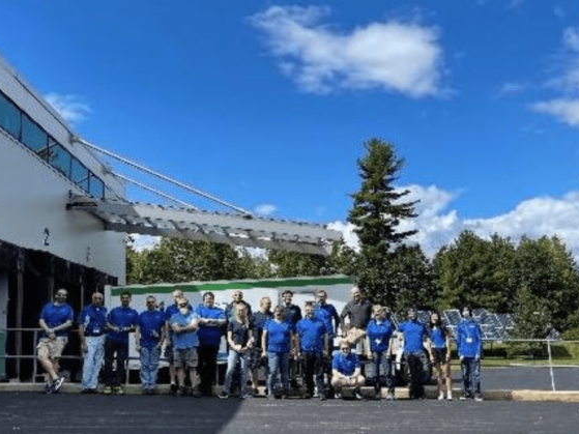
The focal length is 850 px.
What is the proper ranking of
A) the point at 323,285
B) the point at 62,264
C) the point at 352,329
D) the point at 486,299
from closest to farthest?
the point at 352,329 → the point at 323,285 → the point at 62,264 → the point at 486,299

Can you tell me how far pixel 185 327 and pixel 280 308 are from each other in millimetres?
1686

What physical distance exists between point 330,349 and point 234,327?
1681mm

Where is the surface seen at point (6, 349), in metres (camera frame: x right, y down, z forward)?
(-6.26, 2.94, 19.12)

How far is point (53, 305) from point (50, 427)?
580 centimetres

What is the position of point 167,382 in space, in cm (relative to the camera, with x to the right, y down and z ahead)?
(-259, 351, 1811)

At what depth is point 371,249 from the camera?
61018 millimetres

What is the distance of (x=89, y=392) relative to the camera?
15.0m

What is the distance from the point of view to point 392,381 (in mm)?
14262

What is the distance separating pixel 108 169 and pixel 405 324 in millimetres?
18376

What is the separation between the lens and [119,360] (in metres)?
15.4

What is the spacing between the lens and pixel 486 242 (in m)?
72.9

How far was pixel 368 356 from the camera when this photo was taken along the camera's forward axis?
1522 centimetres

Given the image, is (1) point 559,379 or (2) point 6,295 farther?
(1) point 559,379

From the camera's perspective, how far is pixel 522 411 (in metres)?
12.5

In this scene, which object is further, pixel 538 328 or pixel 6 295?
pixel 538 328

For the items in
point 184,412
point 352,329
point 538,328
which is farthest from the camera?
point 538,328

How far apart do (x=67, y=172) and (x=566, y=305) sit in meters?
57.6

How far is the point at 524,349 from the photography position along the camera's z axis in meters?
43.2

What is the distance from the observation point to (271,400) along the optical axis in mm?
13661

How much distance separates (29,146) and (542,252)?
6110 centimetres

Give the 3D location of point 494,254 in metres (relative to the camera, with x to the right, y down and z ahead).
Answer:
(17.85, 3.25, 72.82)
